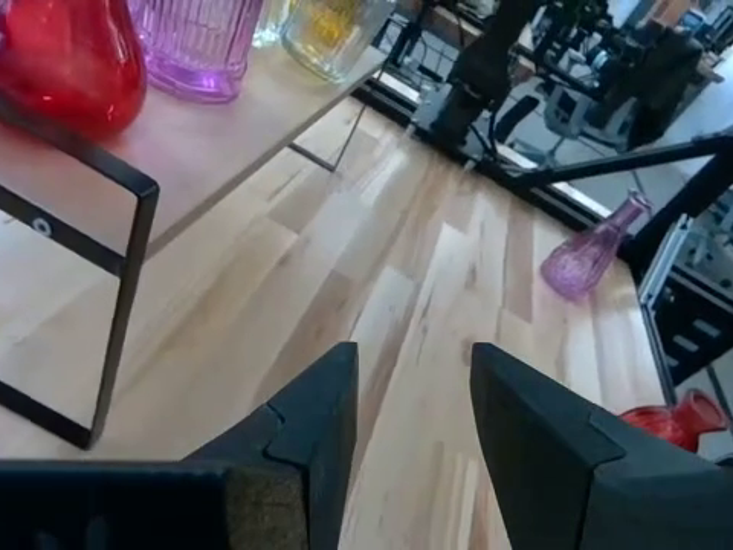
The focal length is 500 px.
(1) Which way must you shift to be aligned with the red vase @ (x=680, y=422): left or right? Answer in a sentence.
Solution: To reach the red vase @ (x=680, y=422), the hand has to go right.
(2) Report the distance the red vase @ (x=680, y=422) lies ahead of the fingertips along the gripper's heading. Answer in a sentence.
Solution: The forward distance from the fingertips along the approach axis to the red vase @ (x=680, y=422) is 230 millimeters.
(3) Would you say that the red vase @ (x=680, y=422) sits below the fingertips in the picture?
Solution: Yes.
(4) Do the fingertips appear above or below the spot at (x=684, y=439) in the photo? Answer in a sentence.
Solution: In the photo, the fingertips are above the spot at (x=684, y=439).
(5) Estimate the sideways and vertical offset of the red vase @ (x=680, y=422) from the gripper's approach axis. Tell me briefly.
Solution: Shift 229 millimeters right and 183 millimeters down.
